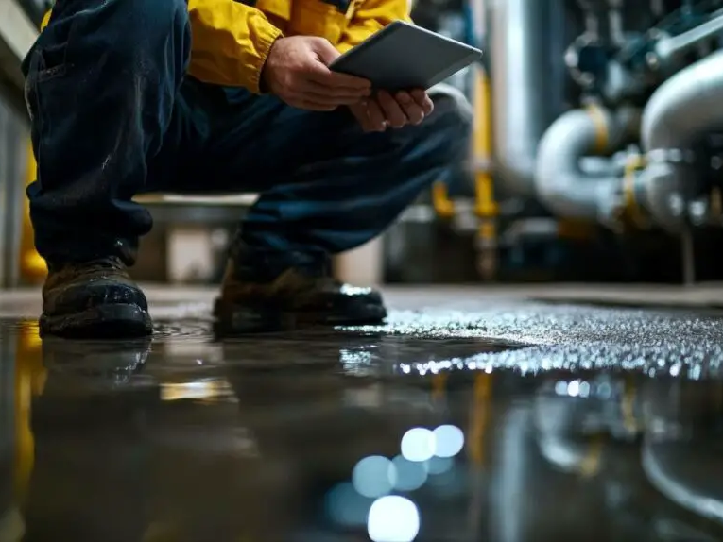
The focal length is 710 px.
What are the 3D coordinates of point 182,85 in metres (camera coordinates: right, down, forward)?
(-0.24, -0.25, 0.97)

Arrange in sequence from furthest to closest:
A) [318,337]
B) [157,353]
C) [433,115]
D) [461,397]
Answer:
1. [433,115]
2. [318,337]
3. [157,353]
4. [461,397]

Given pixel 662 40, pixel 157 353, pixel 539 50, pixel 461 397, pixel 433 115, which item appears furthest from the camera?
pixel 539 50

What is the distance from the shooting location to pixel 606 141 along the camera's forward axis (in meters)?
2.53

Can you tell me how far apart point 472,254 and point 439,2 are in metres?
1.07

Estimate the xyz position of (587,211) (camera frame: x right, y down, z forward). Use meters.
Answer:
(0.79, -0.21, 2.48)

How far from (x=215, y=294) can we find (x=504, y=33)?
1552 mm

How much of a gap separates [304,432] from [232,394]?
0.10m

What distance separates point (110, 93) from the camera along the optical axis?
2.48 feet

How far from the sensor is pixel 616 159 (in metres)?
2.42

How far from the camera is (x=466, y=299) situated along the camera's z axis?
1.58 metres

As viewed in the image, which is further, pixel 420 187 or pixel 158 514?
pixel 420 187

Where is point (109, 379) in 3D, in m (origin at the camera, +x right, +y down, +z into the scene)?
(-0.17, 0.07, 0.48)

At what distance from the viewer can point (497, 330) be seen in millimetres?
807

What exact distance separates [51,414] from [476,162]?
2563 mm

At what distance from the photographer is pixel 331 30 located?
965mm

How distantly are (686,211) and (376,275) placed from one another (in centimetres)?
125

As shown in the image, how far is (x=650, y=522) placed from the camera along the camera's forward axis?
0.24 metres

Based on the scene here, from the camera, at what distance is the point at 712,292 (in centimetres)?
184

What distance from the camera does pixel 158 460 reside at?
299mm

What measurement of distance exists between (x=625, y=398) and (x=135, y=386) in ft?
0.98

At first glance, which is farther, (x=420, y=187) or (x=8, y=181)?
(x=8, y=181)
